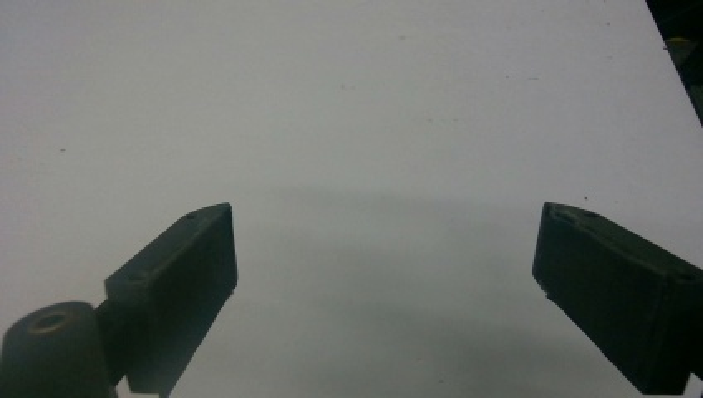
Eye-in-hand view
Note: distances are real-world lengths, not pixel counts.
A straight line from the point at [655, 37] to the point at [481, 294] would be 0.18 m long.
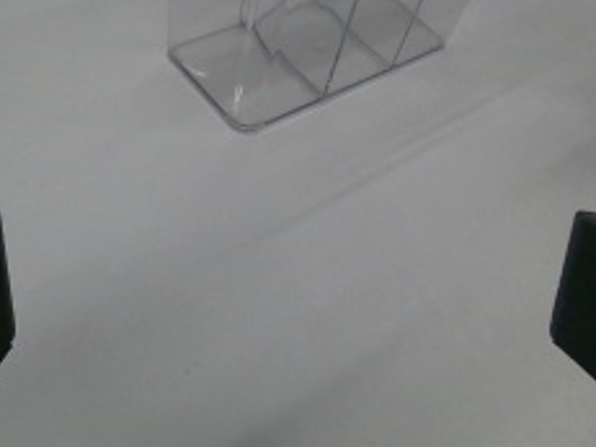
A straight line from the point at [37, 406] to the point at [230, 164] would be 0.11 m long.
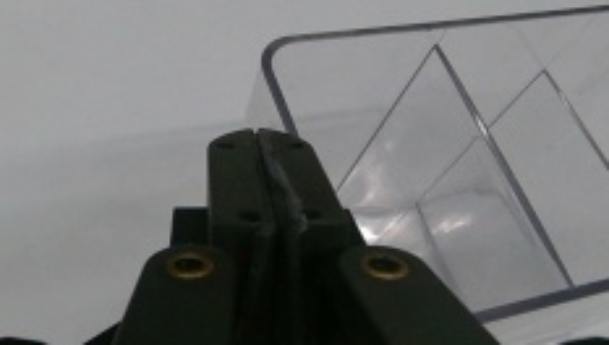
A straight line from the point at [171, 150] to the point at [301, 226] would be 0.14 m long.
